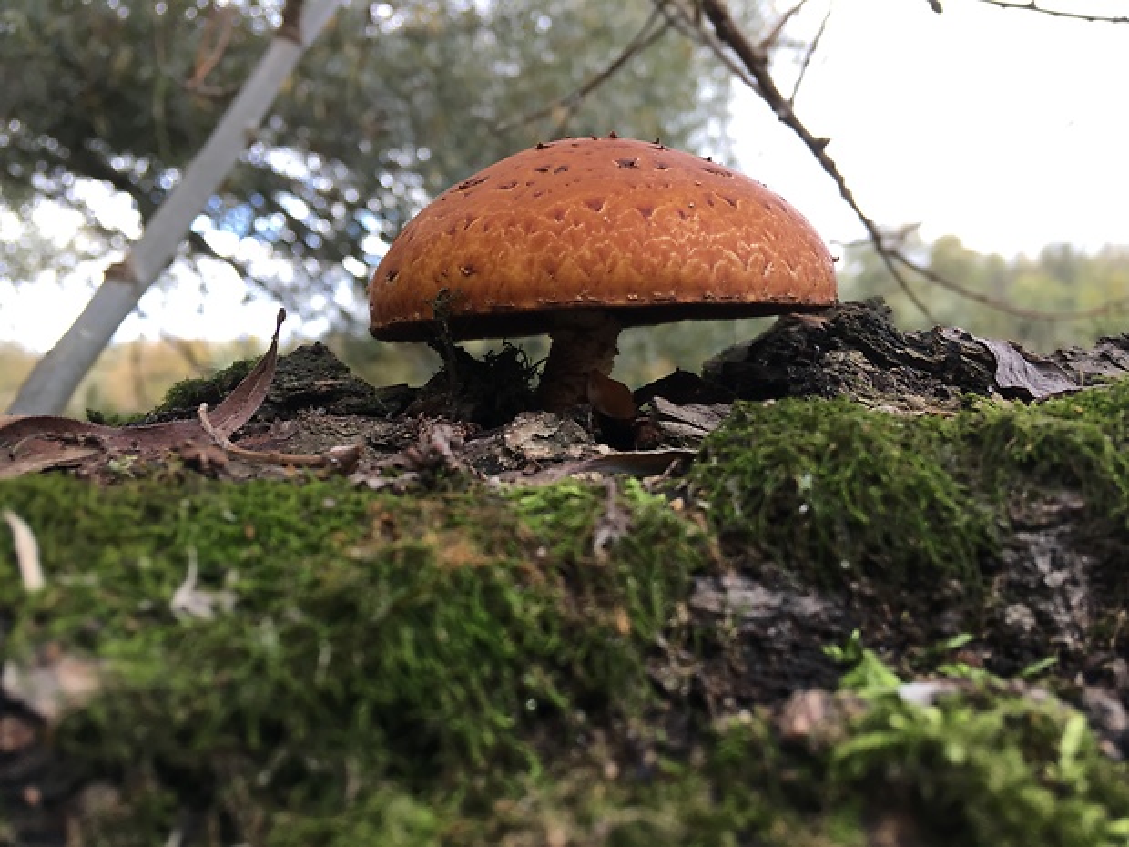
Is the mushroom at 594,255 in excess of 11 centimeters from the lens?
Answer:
Yes
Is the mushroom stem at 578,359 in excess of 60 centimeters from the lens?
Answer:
No
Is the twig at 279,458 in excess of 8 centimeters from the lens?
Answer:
Yes
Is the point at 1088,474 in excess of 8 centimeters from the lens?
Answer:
Yes
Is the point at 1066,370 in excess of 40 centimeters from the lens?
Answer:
No
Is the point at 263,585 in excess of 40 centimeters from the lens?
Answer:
No
